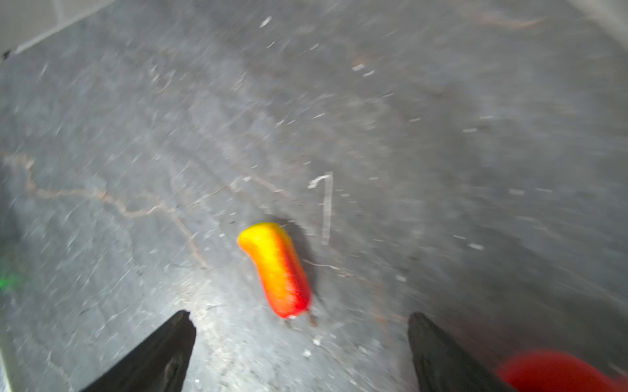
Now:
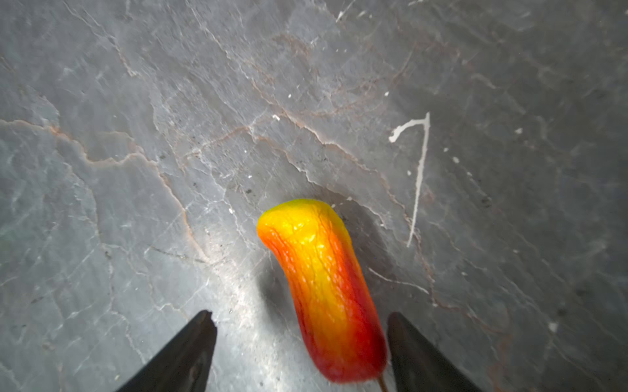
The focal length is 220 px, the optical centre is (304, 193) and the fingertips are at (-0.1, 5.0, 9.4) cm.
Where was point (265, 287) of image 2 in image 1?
[245, 279]
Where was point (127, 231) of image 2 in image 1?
[153, 255]
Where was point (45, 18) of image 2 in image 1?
[97, 127]
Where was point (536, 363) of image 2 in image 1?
[396, 300]
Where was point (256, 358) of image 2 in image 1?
[241, 325]
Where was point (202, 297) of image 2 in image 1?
[205, 291]
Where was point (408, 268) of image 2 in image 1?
[325, 256]
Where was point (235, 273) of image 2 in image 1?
[226, 273]
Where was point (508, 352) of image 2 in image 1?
[382, 297]
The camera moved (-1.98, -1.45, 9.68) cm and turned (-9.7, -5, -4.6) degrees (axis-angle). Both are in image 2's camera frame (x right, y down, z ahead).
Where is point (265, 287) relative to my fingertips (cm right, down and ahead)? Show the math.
In image 1: (245, 279)
Lens distortion: small
Corrected for the turn = (245, 279) rotated by (9.7, 5, 4.6) degrees = (263, 233)
Disparity in y = 233 - 287 = -54 px
Pixels from centre = 233 - 193 = 40 px
Depth = (focal length · move down - pixels from centre · move ahead) / disparity = (220 · (-1.45) - 40 · 9.68) / (-54) = (-319 - 387.2) / (-54) = -706.2 / (-54) = 13.1 cm
Right of the camera ≈ -2.3 cm
Down from the camera ≈ 5.2 cm
Offset = (right, down, depth) - fingertips = (-2.3, 5.2, 13.1) - (-0.1, 5.0, 9.4) = (-2.2, 0.2, 3.7) cm
Would the fingertips close on that exact spot? no
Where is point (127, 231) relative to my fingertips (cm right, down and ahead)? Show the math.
In image 1: (153, 255)
Lens distortion: small
Corrected for the turn = (153, 255) rotated by (9.7, 5, 4.6) degrees = (181, 204)
Disparity in x = 181 - 127 = 54 px
Pixels from centre = 181 - 304 = -123 px
Depth = (focal length · move right - pixels from centre · move ahead) / disparity = (220 · (-1.98) - (-123) · 9.68) / 54 = (-435.6 - (-1190.64)) / 54 = 755.04 / 54 = 14.0 cm
Right of the camera ≈ -11.3 cm
Down from the camera ≈ 2.2 cm
Offset = (right, down, depth) - fingertips = (-11.3, 2.2, 14.0) - (-0.1, 5.0, 9.4) = (-11.2, -2.8, 4.6) cm
Would the fingertips close on that exact spot? no
